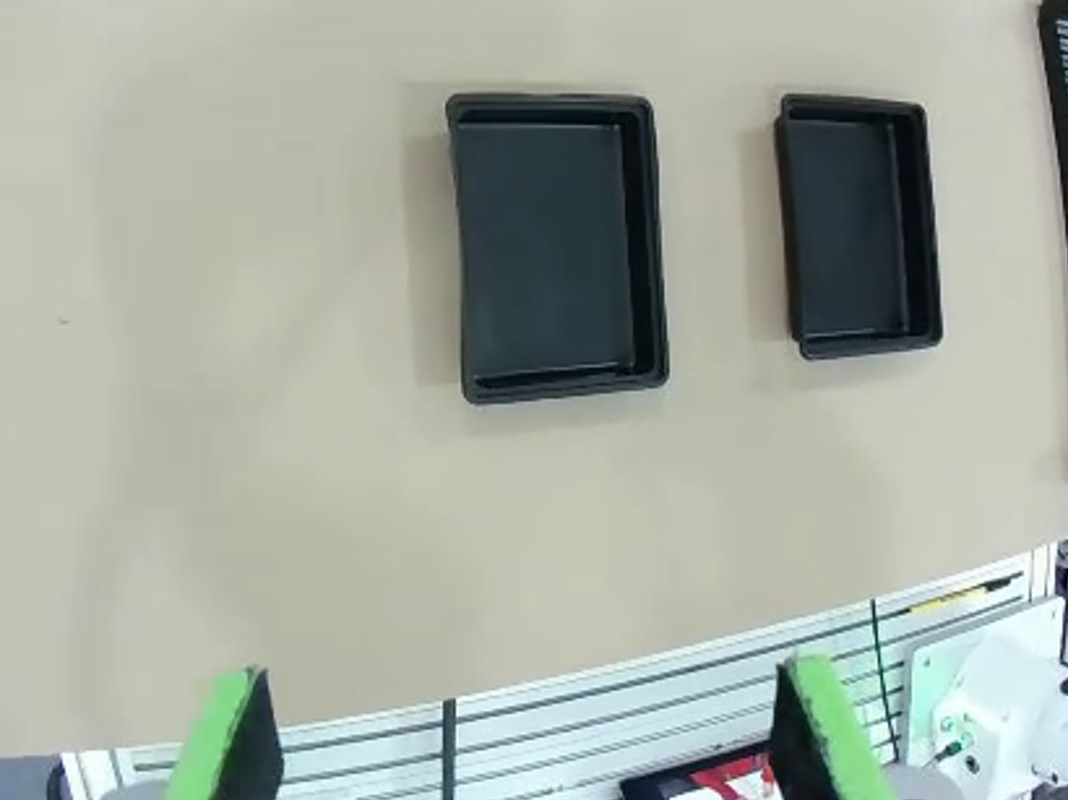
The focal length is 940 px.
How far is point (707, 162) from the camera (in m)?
0.638
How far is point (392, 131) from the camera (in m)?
0.567
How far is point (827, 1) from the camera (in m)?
0.659
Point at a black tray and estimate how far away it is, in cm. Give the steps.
Location: (556, 173)
Endpoints: (549, 97), (566, 394)
Size in pixels = √((566 - 549)² + (394 - 97)²) = 297 px
Real size ≈ 18.9 cm
Distance from the camera = focal length × real size / size in pixels = 940 × 18.9 / 297 = 59.8 cm
